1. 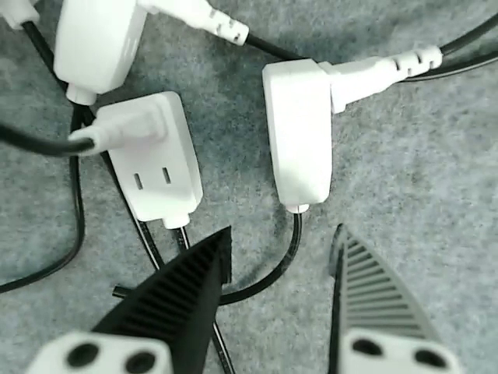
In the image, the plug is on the left.
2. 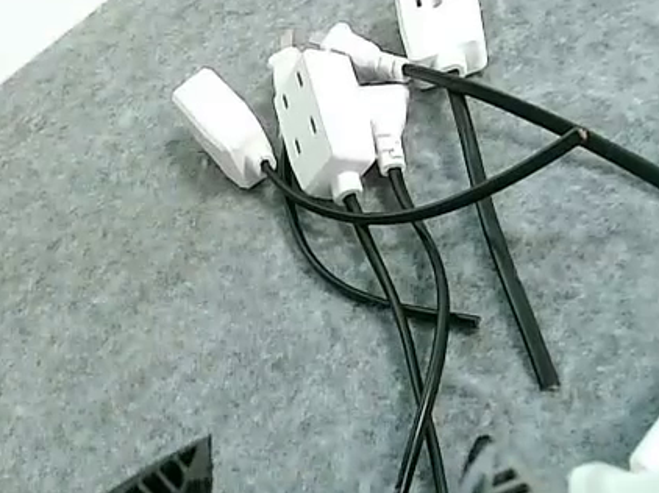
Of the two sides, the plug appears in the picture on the left.
